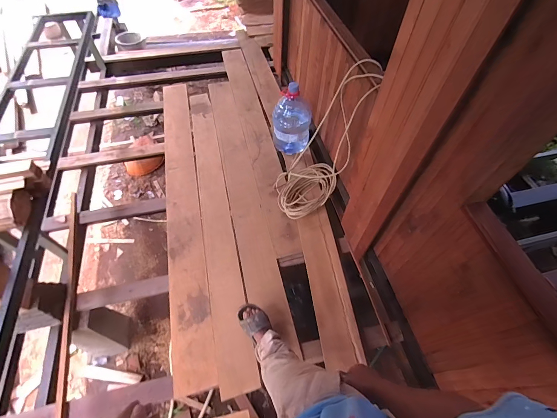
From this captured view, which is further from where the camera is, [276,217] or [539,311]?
[276,217]

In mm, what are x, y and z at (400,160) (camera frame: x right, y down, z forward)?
(431, -171, 1002)

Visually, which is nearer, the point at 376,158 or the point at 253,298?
the point at 376,158

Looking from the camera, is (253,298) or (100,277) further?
(100,277)

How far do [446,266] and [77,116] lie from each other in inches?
102.35

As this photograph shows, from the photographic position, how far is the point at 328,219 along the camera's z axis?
1675 millimetres

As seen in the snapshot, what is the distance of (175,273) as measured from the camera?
151.0 cm

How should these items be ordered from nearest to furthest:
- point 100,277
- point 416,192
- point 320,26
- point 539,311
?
1. point 539,311
2. point 416,192
3. point 320,26
4. point 100,277

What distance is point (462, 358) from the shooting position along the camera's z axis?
3.106ft

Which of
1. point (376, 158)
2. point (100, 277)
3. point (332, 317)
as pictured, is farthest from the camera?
point (100, 277)

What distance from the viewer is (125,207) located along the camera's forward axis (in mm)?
1820

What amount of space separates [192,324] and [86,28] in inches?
90.49

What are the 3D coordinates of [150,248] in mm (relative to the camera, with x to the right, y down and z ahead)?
(-1063, 328, 2371)

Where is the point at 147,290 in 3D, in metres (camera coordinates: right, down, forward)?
(-0.687, 0.428, 1.492)

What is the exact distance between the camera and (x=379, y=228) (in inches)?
50.33

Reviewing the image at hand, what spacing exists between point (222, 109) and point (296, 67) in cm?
62.8

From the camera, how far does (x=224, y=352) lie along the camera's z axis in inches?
50.75

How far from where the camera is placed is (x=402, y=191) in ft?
3.495

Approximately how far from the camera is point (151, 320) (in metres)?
2.089

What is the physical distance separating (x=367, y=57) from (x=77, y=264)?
187.2 cm

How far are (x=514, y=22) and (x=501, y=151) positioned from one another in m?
0.273

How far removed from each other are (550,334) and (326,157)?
138.7cm

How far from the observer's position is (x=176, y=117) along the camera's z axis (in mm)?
2128
